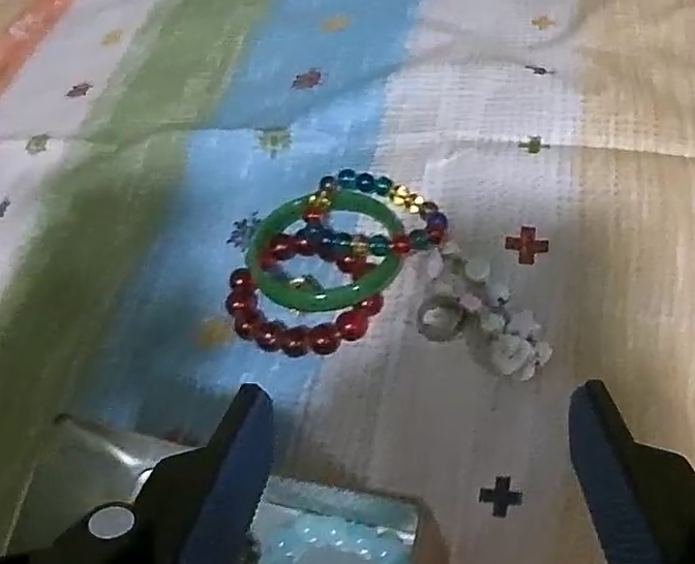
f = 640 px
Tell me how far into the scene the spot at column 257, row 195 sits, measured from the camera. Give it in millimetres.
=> 341 mm
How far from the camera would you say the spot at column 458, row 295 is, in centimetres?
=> 28.2 cm
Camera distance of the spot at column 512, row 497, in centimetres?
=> 23.1 cm
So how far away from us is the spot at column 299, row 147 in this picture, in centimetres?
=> 35.1 cm
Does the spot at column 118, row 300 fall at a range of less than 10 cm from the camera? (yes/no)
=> No
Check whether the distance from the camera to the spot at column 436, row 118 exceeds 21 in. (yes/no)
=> No
